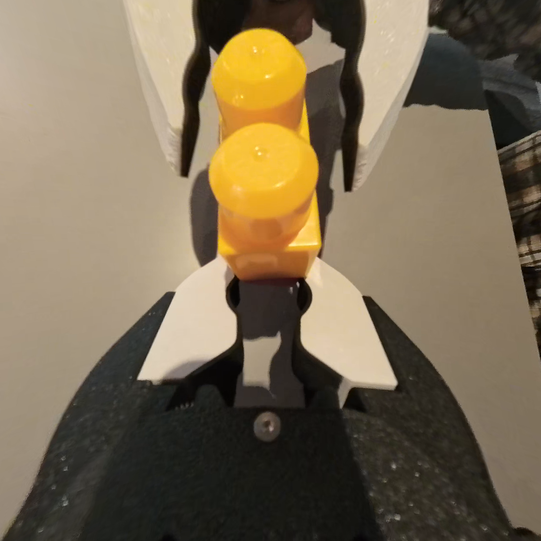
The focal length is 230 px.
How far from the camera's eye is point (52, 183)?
16.7 centimetres

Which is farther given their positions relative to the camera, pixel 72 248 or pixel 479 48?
pixel 479 48

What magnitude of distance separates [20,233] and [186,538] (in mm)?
210

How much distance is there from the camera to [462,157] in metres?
0.235

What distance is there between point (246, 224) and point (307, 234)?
2.0cm

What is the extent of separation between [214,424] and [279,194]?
5.2 cm

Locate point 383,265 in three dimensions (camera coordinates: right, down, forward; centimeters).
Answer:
(9.6, -0.5, 19.2)

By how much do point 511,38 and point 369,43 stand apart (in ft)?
0.771

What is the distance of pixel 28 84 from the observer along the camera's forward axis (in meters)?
0.183

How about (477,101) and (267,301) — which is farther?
(477,101)

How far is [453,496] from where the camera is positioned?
4.1 centimetres

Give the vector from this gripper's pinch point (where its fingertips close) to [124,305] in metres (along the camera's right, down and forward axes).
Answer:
(-0.099, 0.034, 0.012)

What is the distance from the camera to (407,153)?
0.225m

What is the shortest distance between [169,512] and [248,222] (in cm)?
5.6

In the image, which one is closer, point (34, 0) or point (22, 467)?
point (22, 467)

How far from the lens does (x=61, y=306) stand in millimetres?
149

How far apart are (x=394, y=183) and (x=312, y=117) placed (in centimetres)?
10.1

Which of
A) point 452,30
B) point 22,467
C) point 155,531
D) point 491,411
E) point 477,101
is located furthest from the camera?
point 477,101

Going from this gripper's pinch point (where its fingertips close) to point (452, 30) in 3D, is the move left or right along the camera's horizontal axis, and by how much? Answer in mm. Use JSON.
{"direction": "right", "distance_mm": 158}

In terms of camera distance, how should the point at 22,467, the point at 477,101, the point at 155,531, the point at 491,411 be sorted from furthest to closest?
the point at 477,101 → the point at 491,411 → the point at 22,467 → the point at 155,531

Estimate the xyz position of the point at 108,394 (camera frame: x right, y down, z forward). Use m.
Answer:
(-0.041, 0.032, 0.058)

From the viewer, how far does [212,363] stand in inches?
2.61

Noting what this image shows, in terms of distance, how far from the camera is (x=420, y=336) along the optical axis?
0.182m

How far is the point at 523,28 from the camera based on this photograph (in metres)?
0.184

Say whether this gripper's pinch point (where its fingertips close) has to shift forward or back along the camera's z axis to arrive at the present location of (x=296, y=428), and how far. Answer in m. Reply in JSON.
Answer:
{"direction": "back", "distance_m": 0.094}

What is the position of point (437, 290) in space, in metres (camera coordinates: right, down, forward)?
(0.143, 0.017, 0.194)

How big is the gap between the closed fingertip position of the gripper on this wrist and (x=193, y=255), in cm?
6.3
